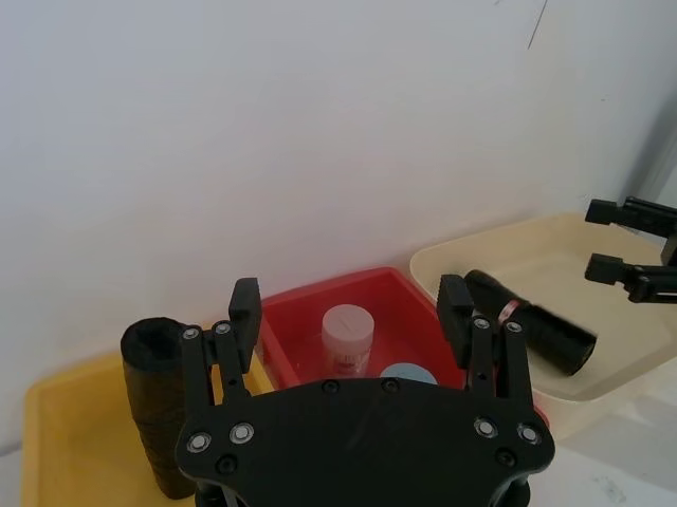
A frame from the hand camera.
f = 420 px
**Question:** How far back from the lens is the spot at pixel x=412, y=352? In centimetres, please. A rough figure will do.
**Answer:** 49 centimetres

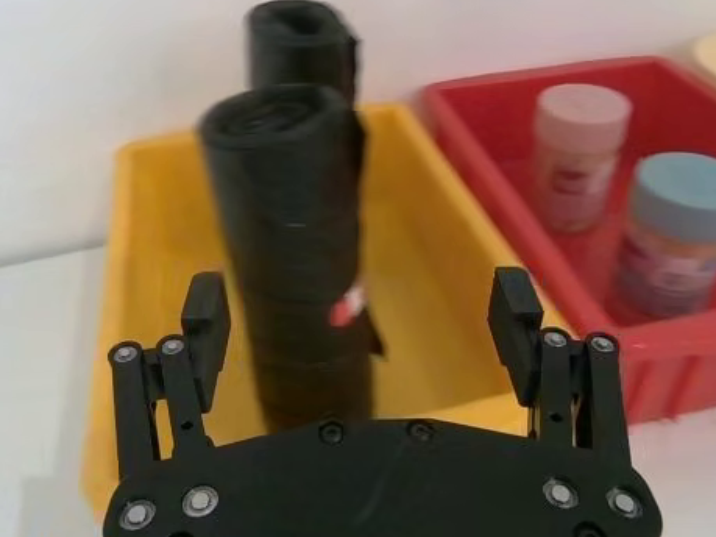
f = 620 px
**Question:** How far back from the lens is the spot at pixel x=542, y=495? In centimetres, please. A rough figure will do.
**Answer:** 10 centimetres

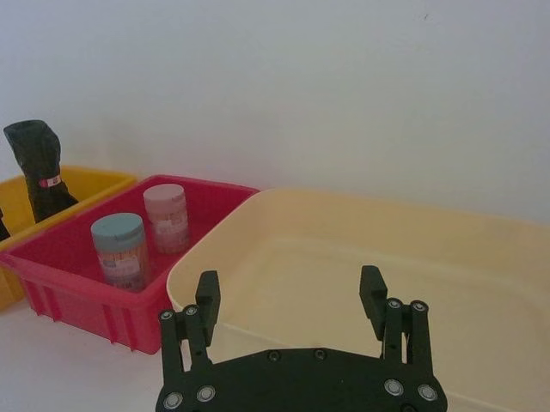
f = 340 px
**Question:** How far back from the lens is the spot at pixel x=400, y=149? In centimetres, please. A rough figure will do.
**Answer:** 40 centimetres

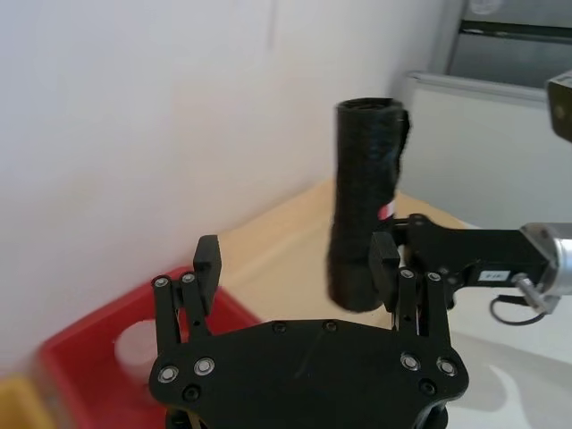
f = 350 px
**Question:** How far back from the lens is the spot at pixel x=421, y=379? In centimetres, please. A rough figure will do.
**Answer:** 10 centimetres

